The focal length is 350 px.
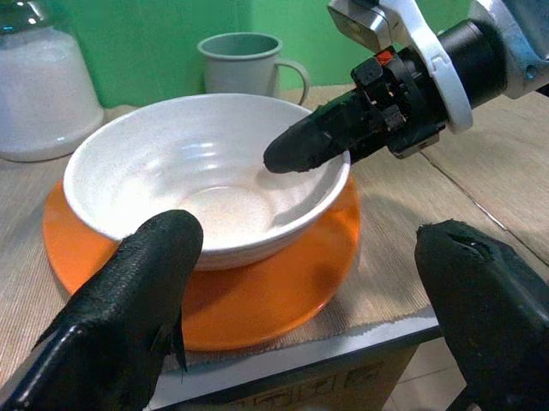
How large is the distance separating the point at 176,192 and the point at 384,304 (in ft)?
0.522

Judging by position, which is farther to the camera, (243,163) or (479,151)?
(479,151)

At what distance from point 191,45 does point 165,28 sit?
32 millimetres

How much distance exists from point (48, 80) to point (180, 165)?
0.158m

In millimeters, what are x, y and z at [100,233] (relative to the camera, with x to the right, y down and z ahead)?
(-78, 13, 153)

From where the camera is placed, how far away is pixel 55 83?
1.008ft

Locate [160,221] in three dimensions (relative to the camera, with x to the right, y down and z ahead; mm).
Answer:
(-29, 4, 85)

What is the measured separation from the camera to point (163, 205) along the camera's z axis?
242mm

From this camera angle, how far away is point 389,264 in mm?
227

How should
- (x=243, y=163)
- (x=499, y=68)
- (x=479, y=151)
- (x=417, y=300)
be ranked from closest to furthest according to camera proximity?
1. (x=499, y=68)
2. (x=417, y=300)
3. (x=243, y=163)
4. (x=479, y=151)

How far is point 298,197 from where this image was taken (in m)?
0.225

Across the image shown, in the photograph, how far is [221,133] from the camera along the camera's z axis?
26.1 cm

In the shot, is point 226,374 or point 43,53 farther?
point 43,53

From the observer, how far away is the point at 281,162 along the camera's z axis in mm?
210

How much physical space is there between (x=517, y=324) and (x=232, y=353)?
0.486 feet

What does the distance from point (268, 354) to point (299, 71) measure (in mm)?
260

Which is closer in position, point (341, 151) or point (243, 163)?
point (341, 151)

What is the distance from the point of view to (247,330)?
181 mm

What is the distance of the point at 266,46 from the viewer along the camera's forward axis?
367 mm

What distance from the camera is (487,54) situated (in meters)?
0.166

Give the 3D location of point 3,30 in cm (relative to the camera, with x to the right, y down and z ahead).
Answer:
(-21.3, -13.6, 27.1)

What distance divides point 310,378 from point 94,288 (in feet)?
0.524

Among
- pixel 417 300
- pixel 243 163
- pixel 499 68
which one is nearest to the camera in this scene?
pixel 499 68
